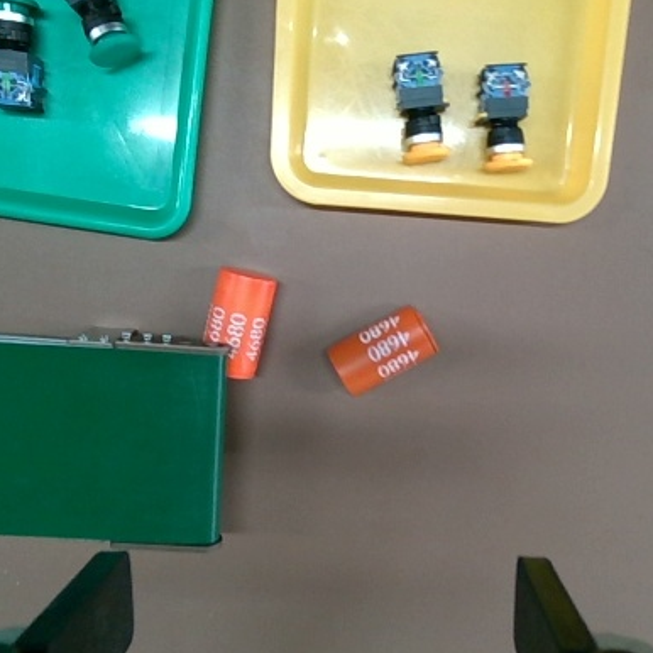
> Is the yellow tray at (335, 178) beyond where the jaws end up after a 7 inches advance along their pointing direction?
Yes
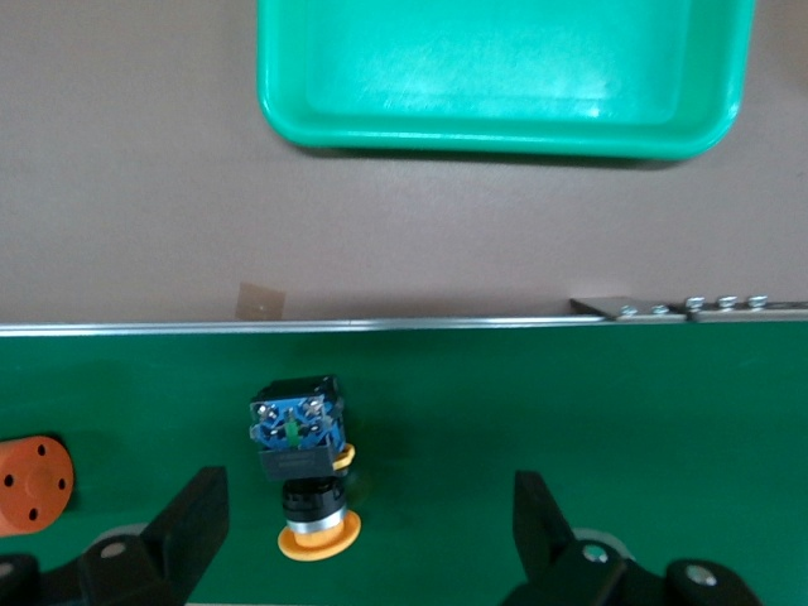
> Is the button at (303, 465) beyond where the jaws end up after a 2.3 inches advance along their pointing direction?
No
